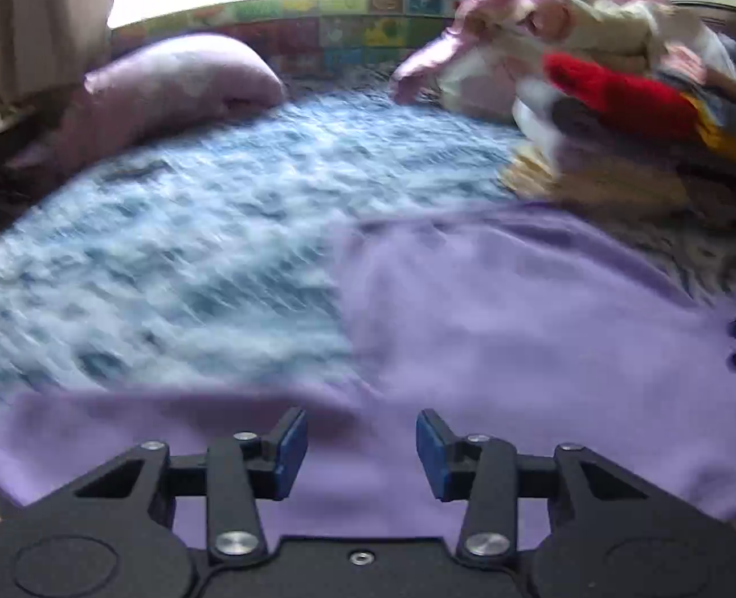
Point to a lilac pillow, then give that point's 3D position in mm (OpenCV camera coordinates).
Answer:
(178,86), at (-498, -572, 946)

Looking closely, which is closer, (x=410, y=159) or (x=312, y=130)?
(x=410, y=159)

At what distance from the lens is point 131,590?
0.041 metres

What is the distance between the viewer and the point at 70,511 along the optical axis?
0.179ft

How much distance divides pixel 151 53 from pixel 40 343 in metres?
1.006

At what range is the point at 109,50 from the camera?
1212 millimetres

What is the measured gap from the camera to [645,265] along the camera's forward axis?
332 mm

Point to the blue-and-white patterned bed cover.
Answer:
(161,262)

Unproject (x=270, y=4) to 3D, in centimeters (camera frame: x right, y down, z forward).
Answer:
(-36.3, -112.2, 129.7)

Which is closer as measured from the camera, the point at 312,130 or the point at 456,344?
the point at 456,344

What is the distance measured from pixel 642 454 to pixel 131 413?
0.315 m

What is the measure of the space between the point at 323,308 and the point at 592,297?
217 millimetres

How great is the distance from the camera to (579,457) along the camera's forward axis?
0.085 metres

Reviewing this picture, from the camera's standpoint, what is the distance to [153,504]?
66 mm

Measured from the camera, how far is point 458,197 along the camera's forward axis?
0.468 metres

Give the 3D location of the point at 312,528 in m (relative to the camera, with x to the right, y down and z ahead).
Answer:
(-0.027, 0.112, 0.185)

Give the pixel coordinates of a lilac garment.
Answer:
(531, 342)

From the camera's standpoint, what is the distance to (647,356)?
25.7cm

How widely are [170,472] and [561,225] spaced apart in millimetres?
406

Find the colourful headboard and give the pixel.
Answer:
[337, 29]

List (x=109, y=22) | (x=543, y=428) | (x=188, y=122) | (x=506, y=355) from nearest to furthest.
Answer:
(x=543, y=428)
(x=506, y=355)
(x=188, y=122)
(x=109, y=22)
